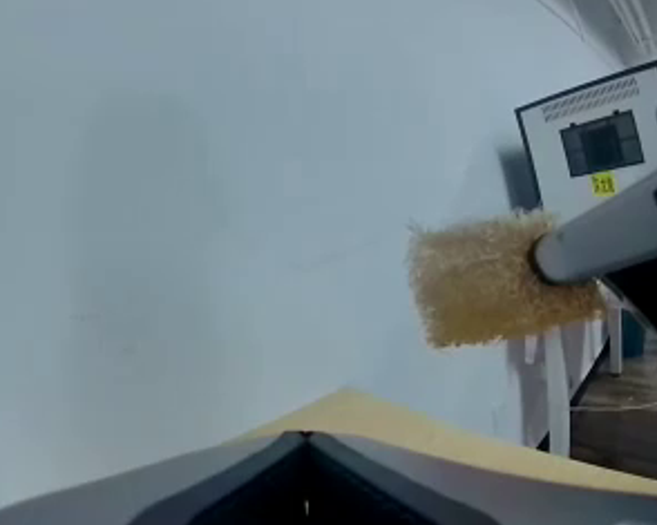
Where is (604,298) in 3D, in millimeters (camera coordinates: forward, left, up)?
(144, -137, -17)

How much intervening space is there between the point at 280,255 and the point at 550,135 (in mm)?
834

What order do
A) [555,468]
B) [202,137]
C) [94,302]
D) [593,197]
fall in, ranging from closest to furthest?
[555,468]
[94,302]
[202,137]
[593,197]

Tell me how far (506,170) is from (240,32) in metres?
0.891

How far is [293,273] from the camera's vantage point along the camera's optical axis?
58.1cm

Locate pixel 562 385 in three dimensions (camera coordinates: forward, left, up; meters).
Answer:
(0.918, -0.735, -0.380)

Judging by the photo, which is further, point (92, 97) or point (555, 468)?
point (92, 97)

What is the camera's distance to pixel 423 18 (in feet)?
2.851

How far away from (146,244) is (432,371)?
66.4 centimetres

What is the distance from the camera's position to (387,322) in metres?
0.693

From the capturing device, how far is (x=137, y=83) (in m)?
0.446

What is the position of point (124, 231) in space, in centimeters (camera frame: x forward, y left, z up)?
(43.2, 29.2, 4.6)

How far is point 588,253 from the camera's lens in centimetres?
12.6

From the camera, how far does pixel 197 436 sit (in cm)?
46.9

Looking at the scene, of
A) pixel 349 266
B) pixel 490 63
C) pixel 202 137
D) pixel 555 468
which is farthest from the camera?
pixel 490 63

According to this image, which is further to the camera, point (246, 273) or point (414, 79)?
point (414, 79)

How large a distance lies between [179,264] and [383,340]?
42.6 centimetres

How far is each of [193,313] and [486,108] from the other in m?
1.055

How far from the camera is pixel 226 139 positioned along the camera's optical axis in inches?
20.69

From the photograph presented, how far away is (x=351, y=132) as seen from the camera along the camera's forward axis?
2.209 feet

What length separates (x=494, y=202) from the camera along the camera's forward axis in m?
0.962

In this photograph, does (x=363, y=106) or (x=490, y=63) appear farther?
(x=490, y=63)

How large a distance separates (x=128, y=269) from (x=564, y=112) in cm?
108.5
